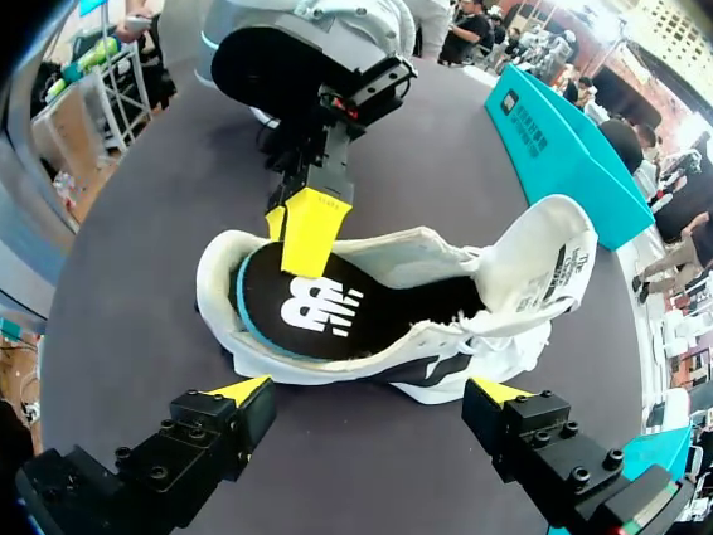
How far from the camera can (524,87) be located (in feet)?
1.15

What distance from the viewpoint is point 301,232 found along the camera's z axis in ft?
0.38

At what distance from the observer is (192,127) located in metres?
0.30

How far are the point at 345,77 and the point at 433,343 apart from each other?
153mm

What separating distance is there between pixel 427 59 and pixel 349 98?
30.16 inches

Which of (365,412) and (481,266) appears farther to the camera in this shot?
(365,412)

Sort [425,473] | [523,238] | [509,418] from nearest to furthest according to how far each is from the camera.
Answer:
[509,418] < [523,238] < [425,473]

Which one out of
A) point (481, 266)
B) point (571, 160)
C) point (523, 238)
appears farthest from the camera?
point (571, 160)

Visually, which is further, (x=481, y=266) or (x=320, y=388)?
(x=320, y=388)

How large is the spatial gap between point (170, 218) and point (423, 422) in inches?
12.68

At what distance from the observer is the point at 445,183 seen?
1.073 feet

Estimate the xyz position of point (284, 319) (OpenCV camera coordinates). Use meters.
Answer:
(-0.035, 0.025, 0.124)

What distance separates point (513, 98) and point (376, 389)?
57.1 centimetres

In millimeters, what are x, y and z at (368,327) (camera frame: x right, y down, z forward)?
(7, 34, 147)

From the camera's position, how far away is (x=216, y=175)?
26.8 centimetres

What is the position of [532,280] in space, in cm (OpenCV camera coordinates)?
(7.9, 0.5, 10.1)

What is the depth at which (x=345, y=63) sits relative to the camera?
12.1cm

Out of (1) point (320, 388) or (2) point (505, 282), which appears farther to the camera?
(1) point (320, 388)

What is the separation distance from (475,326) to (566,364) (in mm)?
264

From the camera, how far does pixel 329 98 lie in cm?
12.2

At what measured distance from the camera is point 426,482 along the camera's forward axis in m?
0.17

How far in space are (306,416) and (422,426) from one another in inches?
3.85

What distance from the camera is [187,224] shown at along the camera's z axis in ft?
0.77
